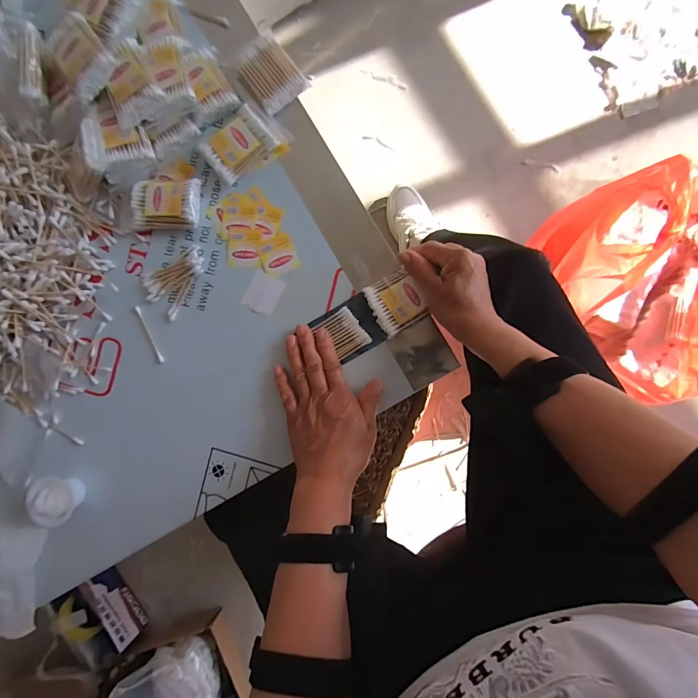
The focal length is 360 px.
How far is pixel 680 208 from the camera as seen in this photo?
1.409ft

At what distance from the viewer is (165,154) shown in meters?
0.419

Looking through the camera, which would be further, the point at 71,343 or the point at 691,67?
the point at 691,67

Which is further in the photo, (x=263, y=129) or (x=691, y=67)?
(x=691, y=67)

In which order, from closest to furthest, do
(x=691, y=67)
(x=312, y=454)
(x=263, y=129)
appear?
1. (x=312, y=454)
2. (x=263, y=129)
3. (x=691, y=67)

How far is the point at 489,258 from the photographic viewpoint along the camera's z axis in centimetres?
40.6

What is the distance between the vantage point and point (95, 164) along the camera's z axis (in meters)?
0.372

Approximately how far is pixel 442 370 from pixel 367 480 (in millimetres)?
501

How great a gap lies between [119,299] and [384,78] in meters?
0.824

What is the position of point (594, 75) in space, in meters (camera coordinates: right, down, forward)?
(0.560, -0.624, 0.826)

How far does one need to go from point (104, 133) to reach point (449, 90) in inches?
32.74

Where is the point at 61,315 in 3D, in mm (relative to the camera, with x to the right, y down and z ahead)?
(-333, -39, 420)

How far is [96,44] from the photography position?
367 mm

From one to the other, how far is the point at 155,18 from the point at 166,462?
1.661ft

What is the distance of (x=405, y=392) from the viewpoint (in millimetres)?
393

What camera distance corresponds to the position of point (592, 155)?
32.32 inches

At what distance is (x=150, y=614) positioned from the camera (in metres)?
0.870

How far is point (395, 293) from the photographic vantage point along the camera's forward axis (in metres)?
0.389

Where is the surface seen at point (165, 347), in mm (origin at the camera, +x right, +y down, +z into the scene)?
(-211, -2, 417)

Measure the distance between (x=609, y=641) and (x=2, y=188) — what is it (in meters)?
0.607

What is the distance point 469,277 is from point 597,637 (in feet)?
0.881

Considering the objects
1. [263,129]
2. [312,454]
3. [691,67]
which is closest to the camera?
[312,454]

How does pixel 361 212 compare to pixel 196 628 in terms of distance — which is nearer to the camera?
pixel 361 212
